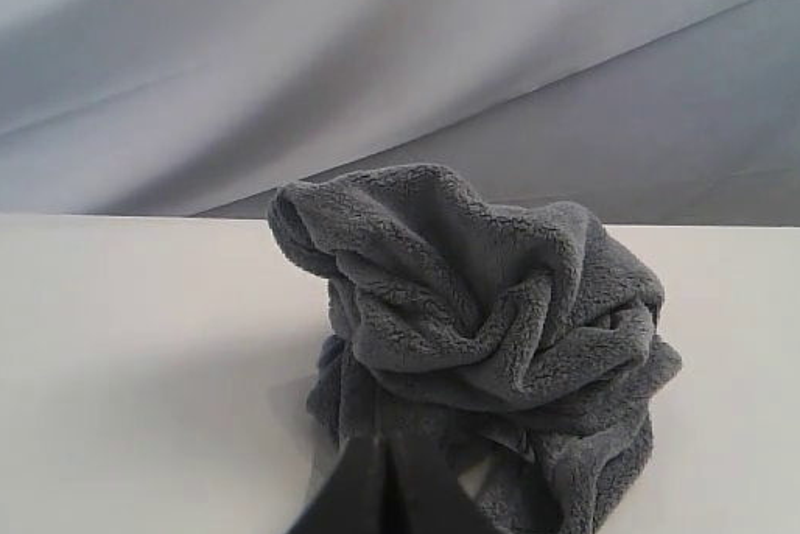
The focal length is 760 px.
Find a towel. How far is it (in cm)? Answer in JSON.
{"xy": [495, 326], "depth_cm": 38.1}
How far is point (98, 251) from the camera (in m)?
0.664
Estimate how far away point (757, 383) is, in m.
0.481
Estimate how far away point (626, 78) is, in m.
1.088
